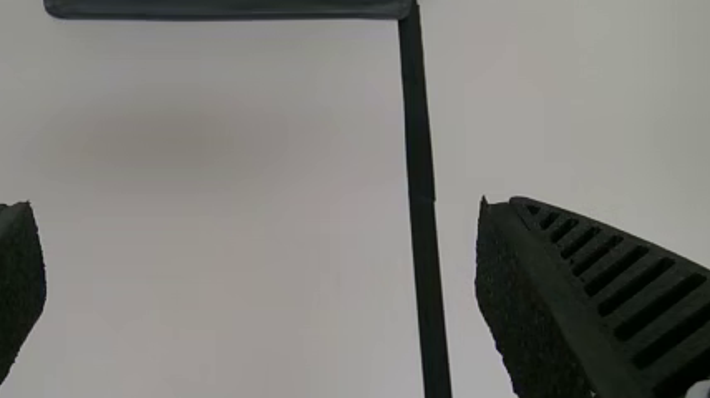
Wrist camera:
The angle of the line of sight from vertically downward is 24 deg.
